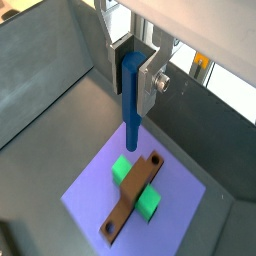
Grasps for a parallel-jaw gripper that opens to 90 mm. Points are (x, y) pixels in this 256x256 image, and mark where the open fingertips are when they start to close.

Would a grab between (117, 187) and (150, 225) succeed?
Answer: Yes

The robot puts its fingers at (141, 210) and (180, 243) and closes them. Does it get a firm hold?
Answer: No

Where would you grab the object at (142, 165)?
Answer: [[118, 180], [152, 227]]

